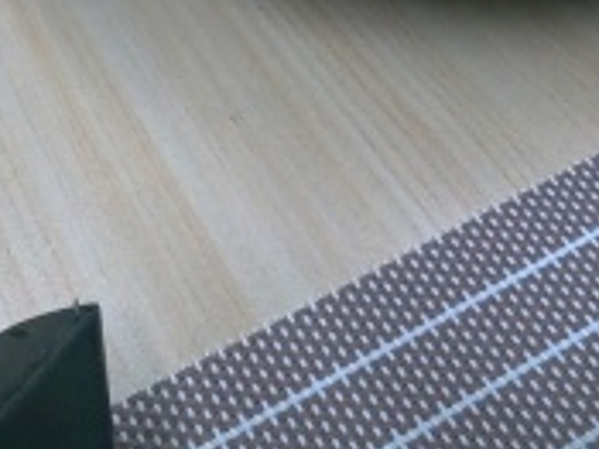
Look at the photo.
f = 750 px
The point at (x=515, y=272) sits 0.113 m from the camera.
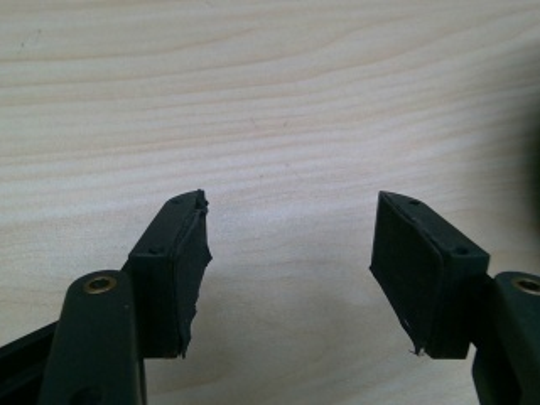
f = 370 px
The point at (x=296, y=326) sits 0.116 m from the camera.
